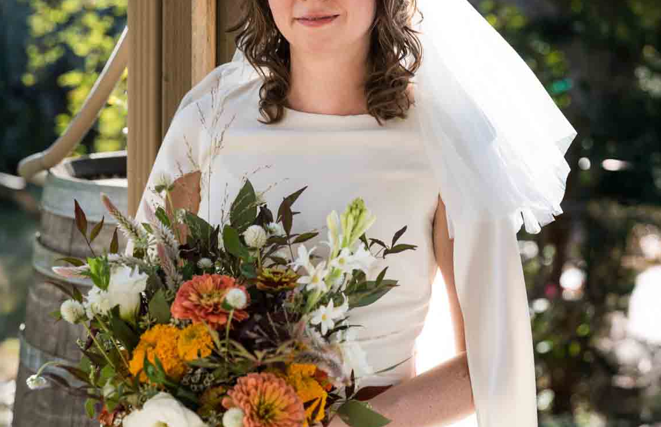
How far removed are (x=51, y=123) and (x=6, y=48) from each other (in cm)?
42

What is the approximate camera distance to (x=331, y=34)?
5.33 ft

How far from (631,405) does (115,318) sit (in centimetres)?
417

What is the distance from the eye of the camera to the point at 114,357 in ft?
4.90

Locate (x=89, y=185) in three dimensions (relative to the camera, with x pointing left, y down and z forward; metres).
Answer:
(0.55, -0.06, 2.80)

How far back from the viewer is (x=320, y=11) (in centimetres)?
161

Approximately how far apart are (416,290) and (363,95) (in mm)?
281

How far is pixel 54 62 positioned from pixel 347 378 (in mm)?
4753

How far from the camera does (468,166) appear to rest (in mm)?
1630

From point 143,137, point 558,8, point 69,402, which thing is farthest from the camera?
point 558,8

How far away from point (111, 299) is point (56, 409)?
155 cm

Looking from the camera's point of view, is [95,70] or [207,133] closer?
[207,133]

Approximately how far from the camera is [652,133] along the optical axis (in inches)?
214

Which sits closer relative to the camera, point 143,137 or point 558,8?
point 143,137

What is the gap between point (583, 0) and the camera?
210 inches

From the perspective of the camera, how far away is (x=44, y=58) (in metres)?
5.82

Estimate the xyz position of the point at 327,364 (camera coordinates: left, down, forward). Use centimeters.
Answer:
(0, 17, 143)

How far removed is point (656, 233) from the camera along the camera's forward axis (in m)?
5.43

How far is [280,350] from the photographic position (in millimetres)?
1392

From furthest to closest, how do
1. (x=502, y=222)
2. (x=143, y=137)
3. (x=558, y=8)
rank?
(x=558, y=8) → (x=143, y=137) → (x=502, y=222)

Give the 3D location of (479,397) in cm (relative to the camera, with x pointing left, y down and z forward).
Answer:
(-20, 24, 164)

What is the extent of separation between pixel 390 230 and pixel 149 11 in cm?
66

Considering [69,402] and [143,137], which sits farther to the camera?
[69,402]
